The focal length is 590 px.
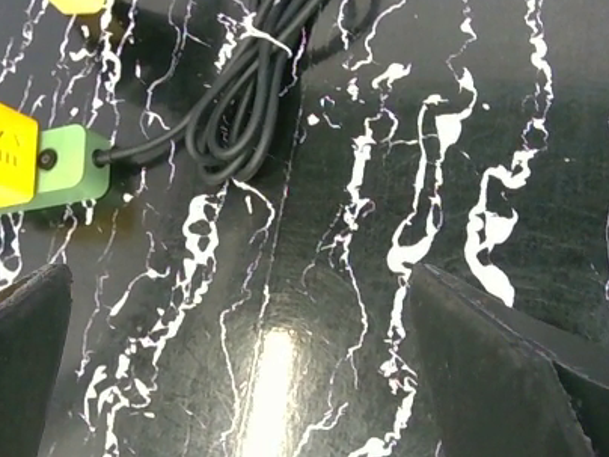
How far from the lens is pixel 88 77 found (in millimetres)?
429

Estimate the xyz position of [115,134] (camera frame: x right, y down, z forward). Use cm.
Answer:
(-13.5, -6.7, 40.9)

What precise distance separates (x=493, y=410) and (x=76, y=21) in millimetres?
446

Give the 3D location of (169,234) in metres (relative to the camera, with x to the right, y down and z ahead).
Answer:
(-0.088, 0.004, 0.377)

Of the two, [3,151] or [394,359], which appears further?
[3,151]

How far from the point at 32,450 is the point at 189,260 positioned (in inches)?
9.82

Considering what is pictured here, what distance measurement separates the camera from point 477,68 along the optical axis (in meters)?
0.339

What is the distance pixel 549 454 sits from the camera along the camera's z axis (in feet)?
0.289

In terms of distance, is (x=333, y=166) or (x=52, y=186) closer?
(x=333, y=166)

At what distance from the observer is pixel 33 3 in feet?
1.528

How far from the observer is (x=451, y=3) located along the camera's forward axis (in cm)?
35.2

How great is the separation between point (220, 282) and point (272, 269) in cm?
3.4

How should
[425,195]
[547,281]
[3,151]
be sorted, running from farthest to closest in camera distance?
[3,151] > [425,195] > [547,281]

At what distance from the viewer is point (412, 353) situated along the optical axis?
31.7 centimetres

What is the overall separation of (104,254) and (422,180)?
0.212m

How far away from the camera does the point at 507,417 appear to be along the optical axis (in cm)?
10.0

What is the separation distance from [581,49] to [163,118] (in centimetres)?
25.6

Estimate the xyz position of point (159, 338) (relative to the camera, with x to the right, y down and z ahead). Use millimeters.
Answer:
(-91, 68, 363)

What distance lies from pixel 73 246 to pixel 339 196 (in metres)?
0.191

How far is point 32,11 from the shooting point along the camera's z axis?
0.464 meters

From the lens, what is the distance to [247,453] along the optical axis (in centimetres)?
33.1

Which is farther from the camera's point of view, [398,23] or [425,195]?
[398,23]

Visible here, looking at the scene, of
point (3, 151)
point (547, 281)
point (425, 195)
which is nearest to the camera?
point (547, 281)
